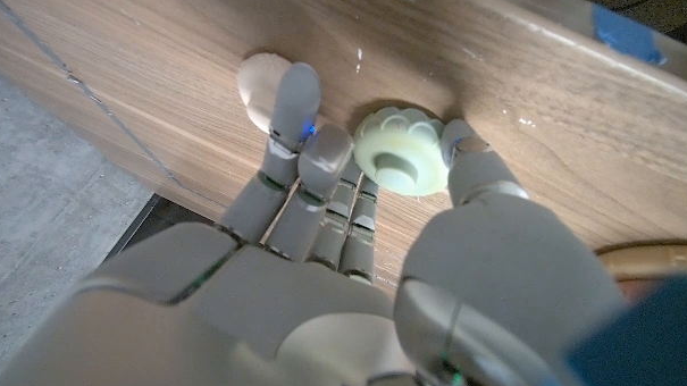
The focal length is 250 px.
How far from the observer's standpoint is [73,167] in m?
0.533

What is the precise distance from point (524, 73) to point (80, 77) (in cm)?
40.3

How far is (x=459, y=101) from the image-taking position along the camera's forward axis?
0.125 m

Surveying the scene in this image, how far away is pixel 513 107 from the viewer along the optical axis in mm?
116

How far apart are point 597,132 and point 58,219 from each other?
85.0cm

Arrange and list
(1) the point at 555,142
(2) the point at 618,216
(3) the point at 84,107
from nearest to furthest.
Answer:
(1) the point at 555,142
(2) the point at 618,216
(3) the point at 84,107

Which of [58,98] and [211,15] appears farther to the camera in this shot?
[58,98]

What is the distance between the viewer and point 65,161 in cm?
51.6

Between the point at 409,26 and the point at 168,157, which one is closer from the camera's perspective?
the point at 409,26

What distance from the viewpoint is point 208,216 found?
68.8cm

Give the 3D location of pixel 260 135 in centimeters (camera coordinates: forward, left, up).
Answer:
(22.6, 7.4, 4.7)

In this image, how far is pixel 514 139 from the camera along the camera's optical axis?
130 millimetres

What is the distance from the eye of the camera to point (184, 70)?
0.192m

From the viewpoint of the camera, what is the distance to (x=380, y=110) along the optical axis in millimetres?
135

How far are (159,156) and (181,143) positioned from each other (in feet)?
0.386

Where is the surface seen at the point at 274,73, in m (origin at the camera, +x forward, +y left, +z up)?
(0.139, 0.038, 0.060)

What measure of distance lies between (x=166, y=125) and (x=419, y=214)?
29.3 cm

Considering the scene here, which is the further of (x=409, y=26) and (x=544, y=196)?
(x=544, y=196)

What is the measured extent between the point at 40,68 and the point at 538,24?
0.474 m

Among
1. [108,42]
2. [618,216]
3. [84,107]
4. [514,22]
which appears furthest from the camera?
[84,107]

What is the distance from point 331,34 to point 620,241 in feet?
0.678

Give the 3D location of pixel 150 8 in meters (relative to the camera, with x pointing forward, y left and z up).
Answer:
(0.154, 0.115, 0.102)

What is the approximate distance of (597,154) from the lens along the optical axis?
0.119m
